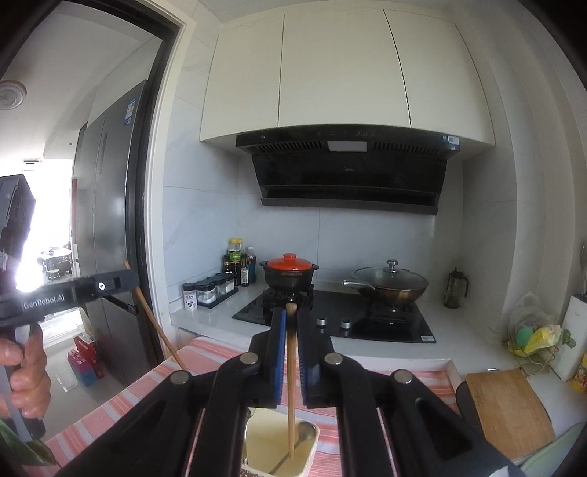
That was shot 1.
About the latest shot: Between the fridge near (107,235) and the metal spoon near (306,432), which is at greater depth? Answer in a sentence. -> It would be the fridge.
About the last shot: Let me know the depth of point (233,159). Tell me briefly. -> Looks like 115.3 centimetres.
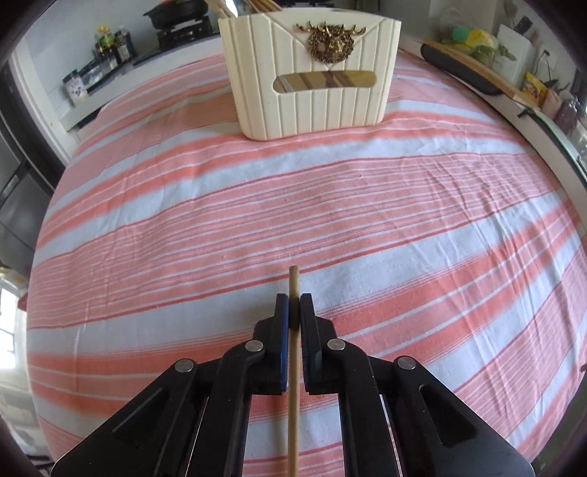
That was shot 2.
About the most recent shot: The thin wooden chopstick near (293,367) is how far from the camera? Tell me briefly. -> Maybe 11.0 centimetres.
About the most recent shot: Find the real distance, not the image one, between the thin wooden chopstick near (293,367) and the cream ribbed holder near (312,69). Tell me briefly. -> roughly 21.1 centimetres
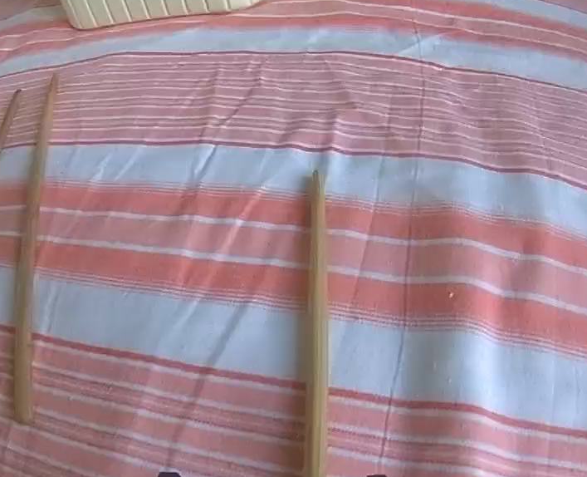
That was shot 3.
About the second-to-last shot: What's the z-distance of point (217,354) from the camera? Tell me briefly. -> Looks like 11.5 centimetres.
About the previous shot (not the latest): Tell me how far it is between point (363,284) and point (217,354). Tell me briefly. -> approx 9.7 centimetres
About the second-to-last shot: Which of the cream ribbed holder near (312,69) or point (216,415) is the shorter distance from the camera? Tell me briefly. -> Point (216,415), it seems.
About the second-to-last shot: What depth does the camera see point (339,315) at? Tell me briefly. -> Close to 12.3 centimetres.
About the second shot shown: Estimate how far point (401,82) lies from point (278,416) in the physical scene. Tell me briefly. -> Straight line: 44.1 centimetres.
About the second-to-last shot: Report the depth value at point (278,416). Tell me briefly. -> Around 9.7 centimetres.
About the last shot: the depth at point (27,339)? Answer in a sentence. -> The depth is 17.8 centimetres.
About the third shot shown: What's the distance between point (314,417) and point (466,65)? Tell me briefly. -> Looks like 20.6 centimetres.
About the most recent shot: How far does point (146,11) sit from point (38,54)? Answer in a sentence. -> My estimate is 8.9 centimetres.
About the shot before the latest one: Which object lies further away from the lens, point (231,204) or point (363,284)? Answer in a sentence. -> Point (231,204) is the more distant one.
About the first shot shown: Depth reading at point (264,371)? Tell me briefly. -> 7.5 centimetres.
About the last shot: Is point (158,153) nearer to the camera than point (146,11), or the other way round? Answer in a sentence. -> It looks like point (158,153) is nearer.
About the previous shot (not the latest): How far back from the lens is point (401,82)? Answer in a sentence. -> The depth is 27.1 centimetres.
